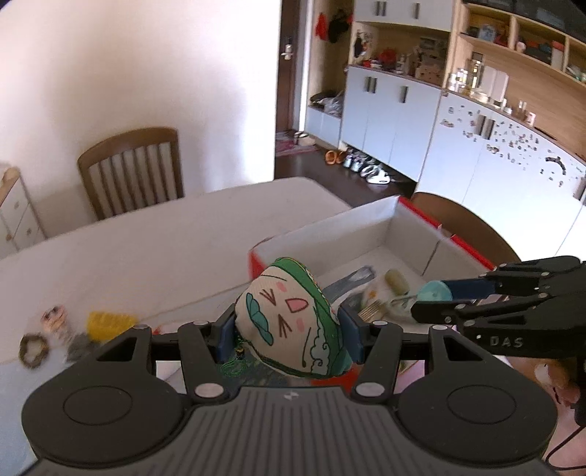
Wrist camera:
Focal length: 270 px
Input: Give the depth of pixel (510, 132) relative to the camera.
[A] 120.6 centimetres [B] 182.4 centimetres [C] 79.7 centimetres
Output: A
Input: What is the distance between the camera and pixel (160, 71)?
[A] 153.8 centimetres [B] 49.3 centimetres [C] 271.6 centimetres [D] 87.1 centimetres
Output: D
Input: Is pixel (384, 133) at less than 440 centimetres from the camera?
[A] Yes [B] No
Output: A
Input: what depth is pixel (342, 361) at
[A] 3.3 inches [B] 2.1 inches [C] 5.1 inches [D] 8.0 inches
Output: C
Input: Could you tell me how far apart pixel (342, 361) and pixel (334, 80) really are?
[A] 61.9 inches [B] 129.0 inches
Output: B
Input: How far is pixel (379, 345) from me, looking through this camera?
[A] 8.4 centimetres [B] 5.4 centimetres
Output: A
